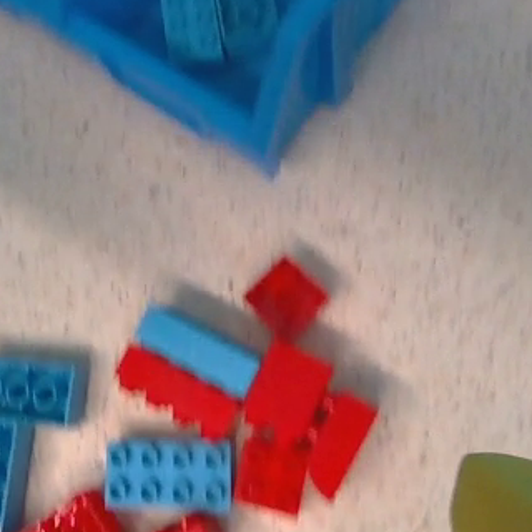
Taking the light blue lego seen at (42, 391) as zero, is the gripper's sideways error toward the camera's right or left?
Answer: Right.
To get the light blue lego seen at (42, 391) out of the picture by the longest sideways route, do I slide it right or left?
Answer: Right.
